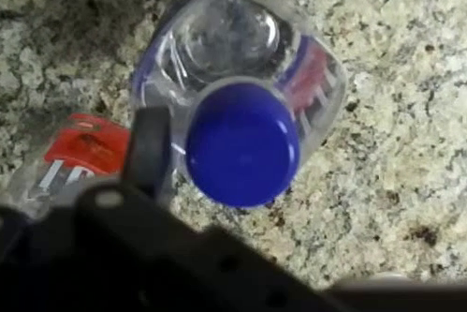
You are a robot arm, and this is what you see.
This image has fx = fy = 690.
Input: What would you say the width of the cap at [242, 134] is (centimeters)?
Output: 2.9 cm
